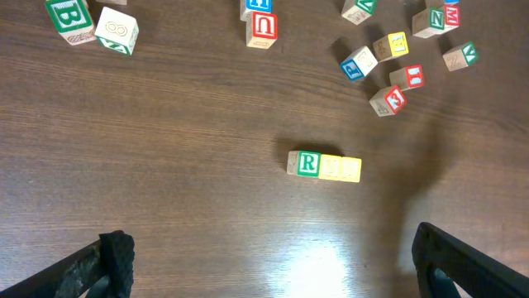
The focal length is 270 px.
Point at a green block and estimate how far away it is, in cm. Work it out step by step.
Pixel: (309, 161)
Edge pixels: (307, 176), (310, 152)
Size in pixels = sqrt((310 - 307)^2 + (176 - 152)^2) = 24 px
Physical size: about 3.0 cm
Depth = focal length * physical size / size in pixels = 270 * 3.0 / 24 = 33.8 cm
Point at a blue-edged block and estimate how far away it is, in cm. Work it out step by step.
Pixel: (350, 67)
Edge pixels: (345, 61), (358, 79)
Size in pixels = sqrt((358 - 345)^2 + (79 - 61)^2) = 22 px
Physical size: about 3.1 cm
Depth = focal length * physical size / size in pixels = 270 * 3.1 / 22 = 38.0 cm
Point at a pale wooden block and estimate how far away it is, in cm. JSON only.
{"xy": [261, 25], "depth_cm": 30.8}
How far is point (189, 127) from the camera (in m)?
0.31
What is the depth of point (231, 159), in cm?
32.7
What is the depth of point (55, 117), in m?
0.27
